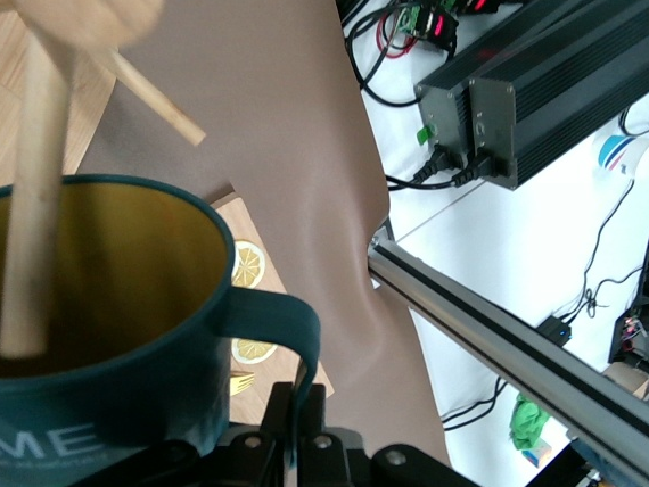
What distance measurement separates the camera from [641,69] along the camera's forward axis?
1.660 ft

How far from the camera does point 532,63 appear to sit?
0.421m

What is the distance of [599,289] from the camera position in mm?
1017

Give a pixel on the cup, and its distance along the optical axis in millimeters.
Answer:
(107, 369), 92 millimeters

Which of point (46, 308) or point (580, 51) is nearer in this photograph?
point (46, 308)

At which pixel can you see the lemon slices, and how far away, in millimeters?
[251,266], 440 millimeters

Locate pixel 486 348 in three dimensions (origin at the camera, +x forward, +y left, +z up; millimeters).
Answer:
(399, -148, -96)

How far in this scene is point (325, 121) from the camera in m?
0.441

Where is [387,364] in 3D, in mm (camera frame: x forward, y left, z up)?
(658, -95, -183)

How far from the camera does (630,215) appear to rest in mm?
942

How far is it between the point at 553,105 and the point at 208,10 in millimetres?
339

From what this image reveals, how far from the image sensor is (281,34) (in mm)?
388

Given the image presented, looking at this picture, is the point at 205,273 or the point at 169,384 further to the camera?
the point at 205,273

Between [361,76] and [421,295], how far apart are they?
23.4 centimetres

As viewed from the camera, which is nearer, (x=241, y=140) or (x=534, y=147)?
(x=241, y=140)

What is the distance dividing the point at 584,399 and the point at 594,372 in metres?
0.030

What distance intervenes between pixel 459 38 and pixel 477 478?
1.049m

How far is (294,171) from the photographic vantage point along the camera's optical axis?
443 mm

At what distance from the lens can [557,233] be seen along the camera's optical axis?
0.805 meters
